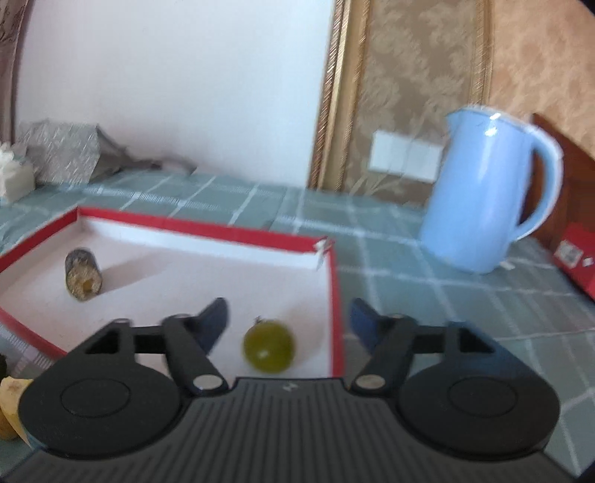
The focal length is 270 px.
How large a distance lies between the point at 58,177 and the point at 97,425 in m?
0.586

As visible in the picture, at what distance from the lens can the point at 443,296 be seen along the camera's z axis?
11.00 inches

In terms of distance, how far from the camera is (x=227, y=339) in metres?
0.190

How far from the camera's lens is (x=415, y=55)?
48.8cm

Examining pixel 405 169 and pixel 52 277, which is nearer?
pixel 52 277

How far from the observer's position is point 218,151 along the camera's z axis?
702 mm

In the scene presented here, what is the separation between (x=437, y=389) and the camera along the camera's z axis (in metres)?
0.049

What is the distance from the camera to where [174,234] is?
0.285 m

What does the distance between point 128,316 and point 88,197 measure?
32.1 centimetres

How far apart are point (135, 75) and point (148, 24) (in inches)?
6.56

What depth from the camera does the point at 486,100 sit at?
50.6 cm

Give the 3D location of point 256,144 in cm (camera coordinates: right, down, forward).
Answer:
(-8.5, -23.4, 69.0)

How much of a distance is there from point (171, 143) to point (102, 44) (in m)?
0.451

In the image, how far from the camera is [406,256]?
356 mm

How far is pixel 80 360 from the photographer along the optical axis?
0.053 metres

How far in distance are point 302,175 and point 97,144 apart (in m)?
0.501

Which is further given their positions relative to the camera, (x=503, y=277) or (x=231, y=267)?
(x=503, y=277)

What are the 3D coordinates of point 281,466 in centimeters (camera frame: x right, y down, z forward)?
(-0.1, 3.8, 3.4)

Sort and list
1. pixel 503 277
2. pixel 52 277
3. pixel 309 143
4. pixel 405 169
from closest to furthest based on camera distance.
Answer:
1. pixel 52 277
2. pixel 503 277
3. pixel 405 169
4. pixel 309 143

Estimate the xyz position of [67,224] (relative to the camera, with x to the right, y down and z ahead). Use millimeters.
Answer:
(-272, -12, 260)

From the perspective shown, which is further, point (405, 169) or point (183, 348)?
point (405, 169)

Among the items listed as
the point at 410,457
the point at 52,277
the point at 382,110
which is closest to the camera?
the point at 410,457

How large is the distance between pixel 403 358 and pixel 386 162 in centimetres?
60.1
